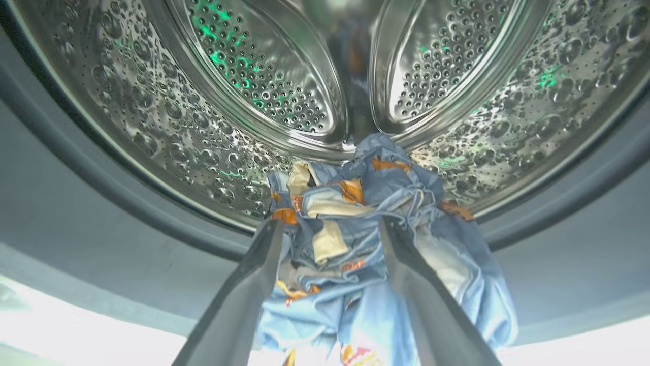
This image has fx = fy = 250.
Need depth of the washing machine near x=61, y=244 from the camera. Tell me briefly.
Roughly 12.2 cm.
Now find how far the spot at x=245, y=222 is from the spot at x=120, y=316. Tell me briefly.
Roughly 10.5 cm.
